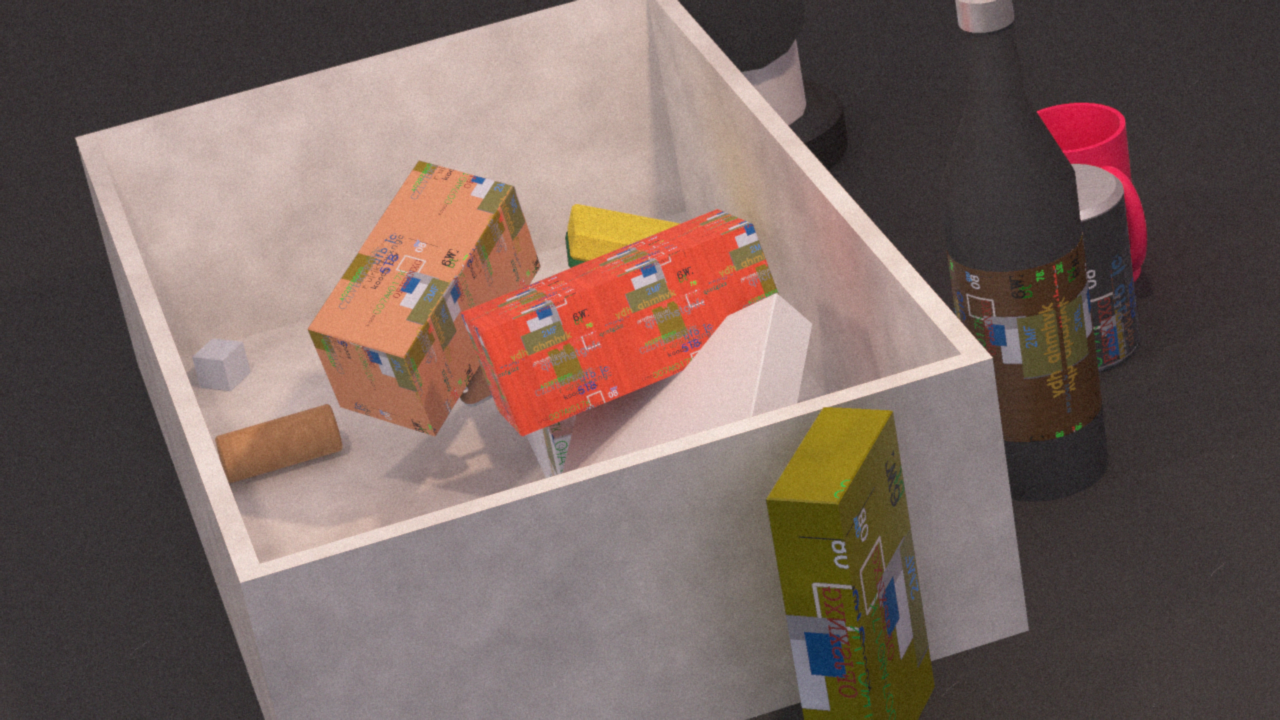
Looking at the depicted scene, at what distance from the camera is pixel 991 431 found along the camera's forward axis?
1729mm

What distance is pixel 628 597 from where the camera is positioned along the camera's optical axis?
1709 millimetres

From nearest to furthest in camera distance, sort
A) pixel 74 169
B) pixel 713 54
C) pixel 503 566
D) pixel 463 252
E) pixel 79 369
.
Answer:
pixel 503 566 → pixel 463 252 → pixel 713 54 → pixel 79 369 → pixel 74 169

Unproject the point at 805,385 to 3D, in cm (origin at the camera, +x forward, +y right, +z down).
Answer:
(205.6, 10.2, 1.6)

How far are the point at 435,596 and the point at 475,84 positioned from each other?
24.09 inches

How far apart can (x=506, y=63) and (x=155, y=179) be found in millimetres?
244

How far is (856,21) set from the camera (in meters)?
2.534

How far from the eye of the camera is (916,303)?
1.777 m

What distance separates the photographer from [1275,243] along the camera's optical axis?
2120mm

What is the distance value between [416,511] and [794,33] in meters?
0.467

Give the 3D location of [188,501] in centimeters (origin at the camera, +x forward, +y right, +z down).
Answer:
(204.0, -27.7, 8.7)

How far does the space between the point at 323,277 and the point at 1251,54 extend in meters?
0.680

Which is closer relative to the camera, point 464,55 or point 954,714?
point 954,714

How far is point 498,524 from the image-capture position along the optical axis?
5.475 feet

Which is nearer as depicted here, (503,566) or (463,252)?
(503,566)

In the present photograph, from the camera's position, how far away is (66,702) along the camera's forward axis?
188.9cm

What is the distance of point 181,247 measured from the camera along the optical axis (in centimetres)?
219.9
